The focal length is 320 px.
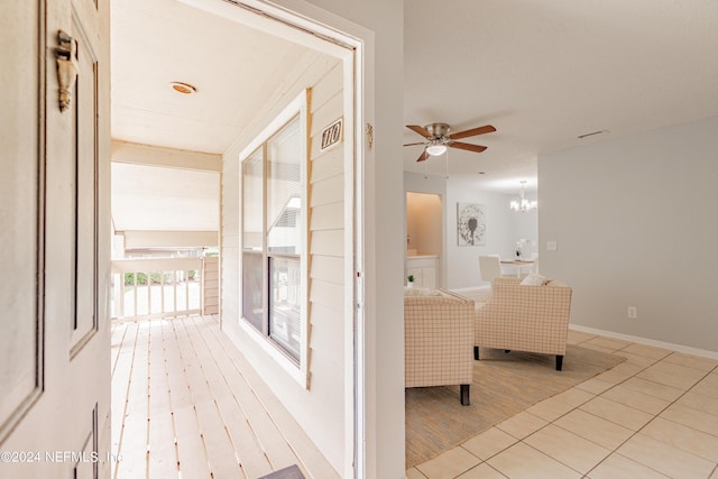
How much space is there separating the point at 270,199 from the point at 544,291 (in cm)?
260

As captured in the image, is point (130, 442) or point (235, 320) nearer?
point (130, 442)

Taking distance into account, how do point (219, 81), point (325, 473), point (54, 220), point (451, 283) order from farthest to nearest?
point (451, 283)
point (219, 81)
point (325, 473)
point (54, 220)

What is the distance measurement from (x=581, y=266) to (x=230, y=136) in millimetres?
4709

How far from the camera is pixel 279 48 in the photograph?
6.57ft

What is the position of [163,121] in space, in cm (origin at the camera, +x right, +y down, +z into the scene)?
(-190, -114, 312)

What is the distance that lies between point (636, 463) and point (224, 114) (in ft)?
12.6

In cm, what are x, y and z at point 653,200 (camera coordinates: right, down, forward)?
(334, -45, 365)

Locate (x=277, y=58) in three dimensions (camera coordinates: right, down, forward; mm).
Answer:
(-534, -1187, 2111)

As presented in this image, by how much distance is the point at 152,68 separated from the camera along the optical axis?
2.20 m

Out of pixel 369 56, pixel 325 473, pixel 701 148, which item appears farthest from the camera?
pixel 701 148

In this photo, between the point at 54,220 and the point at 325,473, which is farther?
the point at 325,473

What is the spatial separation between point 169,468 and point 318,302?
3.77ft

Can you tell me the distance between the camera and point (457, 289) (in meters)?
7.10

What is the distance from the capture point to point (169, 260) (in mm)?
4695

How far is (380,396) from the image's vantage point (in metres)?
1.42

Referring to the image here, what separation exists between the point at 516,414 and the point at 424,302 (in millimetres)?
975

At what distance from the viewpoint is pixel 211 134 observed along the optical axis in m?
3.51

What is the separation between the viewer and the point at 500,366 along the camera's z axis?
9.93 ft

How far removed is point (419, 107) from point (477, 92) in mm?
559

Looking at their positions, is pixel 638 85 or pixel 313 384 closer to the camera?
pixel 313 384

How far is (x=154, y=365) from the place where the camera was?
3.08m

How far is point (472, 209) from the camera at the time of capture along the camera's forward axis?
7.46 m
